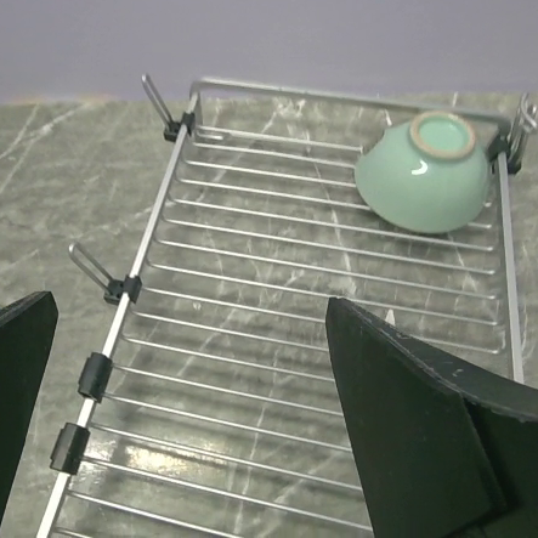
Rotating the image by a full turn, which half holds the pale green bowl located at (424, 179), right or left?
Right

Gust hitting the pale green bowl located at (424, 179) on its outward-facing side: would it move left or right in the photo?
Left

